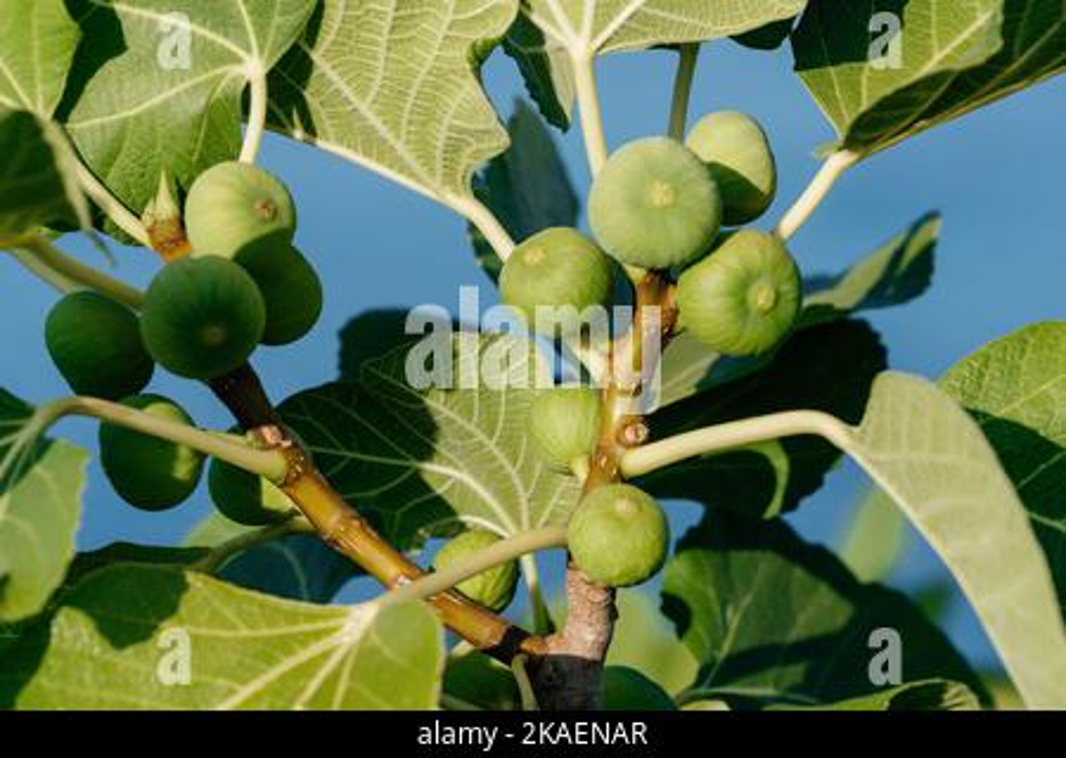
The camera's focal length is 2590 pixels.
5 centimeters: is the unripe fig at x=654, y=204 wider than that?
no
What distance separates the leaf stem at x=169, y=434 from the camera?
Roughly 69 centimeters.
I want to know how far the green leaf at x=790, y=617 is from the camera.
Its depth is about 99 centimeters.
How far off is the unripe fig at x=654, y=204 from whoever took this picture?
It's about 71 centimeters away.
